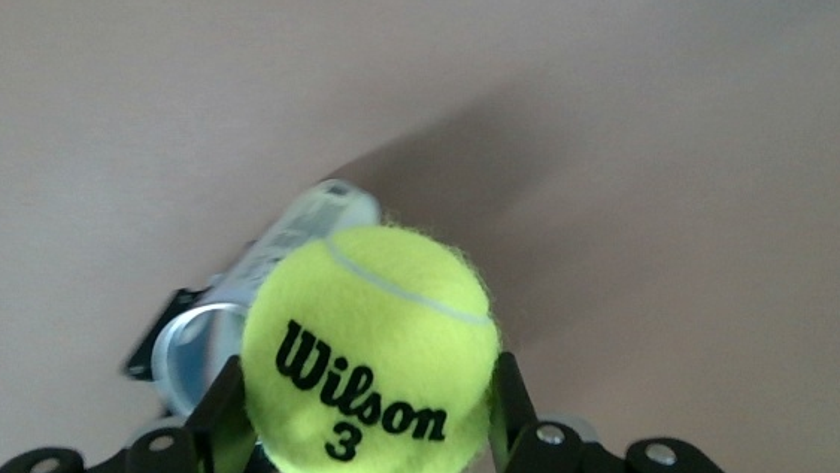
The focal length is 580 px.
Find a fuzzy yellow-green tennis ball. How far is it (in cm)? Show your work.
Location: (370, 334)
Edges: (242, 350), (490, 383)
Apparent size = √((490 - 242)² + (383 - 350)²) = 250 px
True size ≈ 5.8 cm
Distance from the camera = focal length × true size / apparent size = 580 × 5.8 / 250 = 13.5 cm
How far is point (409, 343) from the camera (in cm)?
12.3
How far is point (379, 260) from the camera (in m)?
0.134
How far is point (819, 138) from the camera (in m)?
0.407
